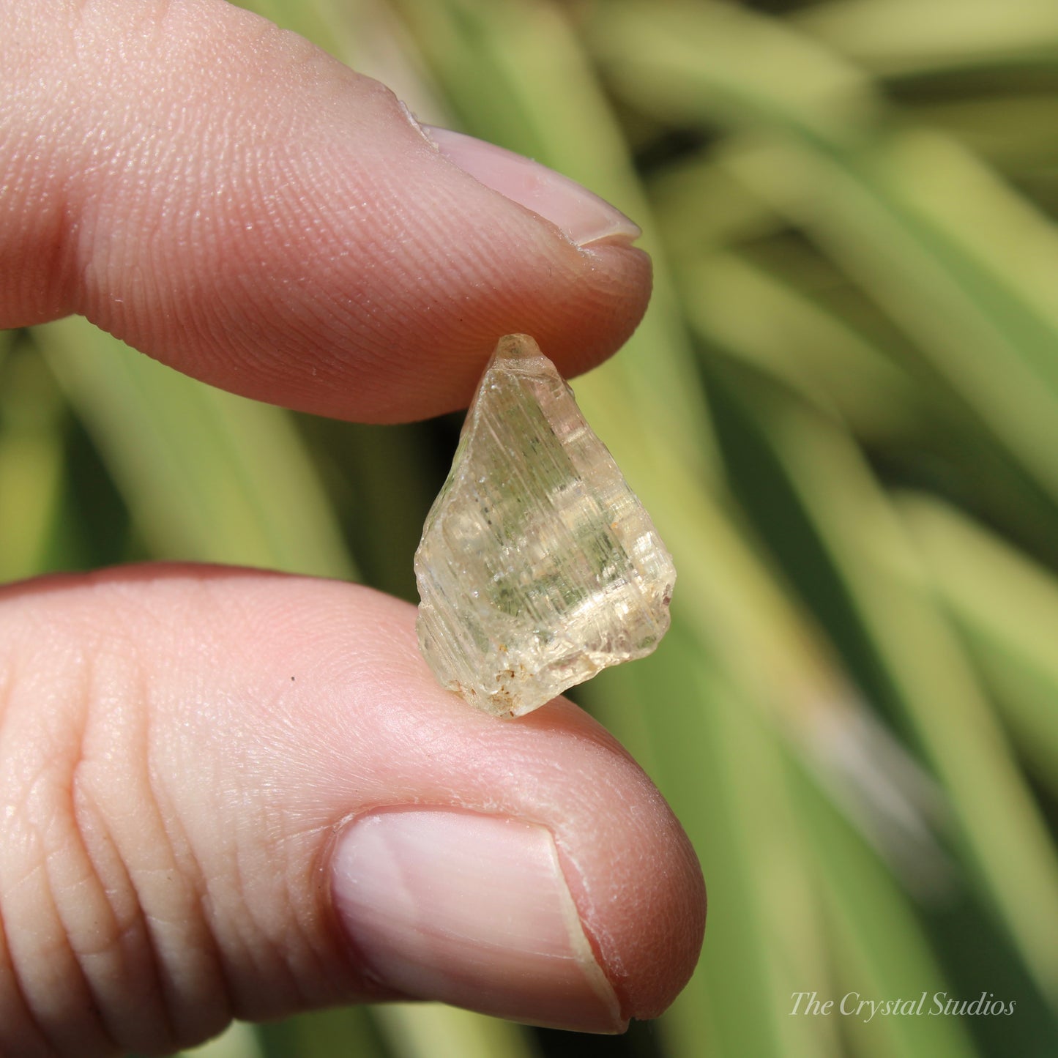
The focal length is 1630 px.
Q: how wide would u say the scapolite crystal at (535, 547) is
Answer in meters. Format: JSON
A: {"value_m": 0.012}
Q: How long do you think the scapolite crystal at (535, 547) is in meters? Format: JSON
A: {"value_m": 0.018}
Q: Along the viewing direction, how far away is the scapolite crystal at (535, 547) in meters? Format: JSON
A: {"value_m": 0.080}
